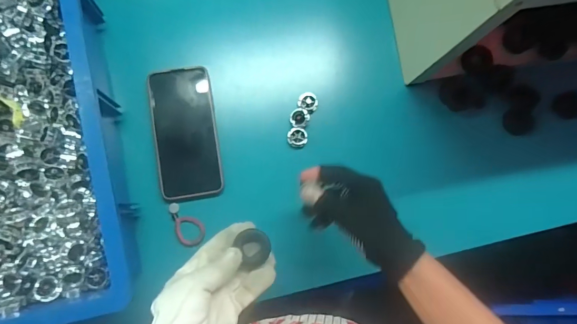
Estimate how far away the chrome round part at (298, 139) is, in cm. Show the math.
Edge pixels: (286, 137), (307, 137)
Real span parallel to the image plane ~ 2.8 cm
Apparent span = 307 - 286 = 21 px
Focal length ~ 380 px
Distance = focal length * real span / apparent span = 380 * 2.8 / 21 = 50.7 cm
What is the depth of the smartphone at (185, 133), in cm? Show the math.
Edge pixels: (175, 69), (192, 198)
Real span parallel to the image plane ~ 16.9 cm
Apparent span = sqrt((192 - 175)**2 + (198 - 69)**2) = 130 px
Distance = focal length * real span / apparent span = 380 * 16.9 / 130 = 49.4 cm
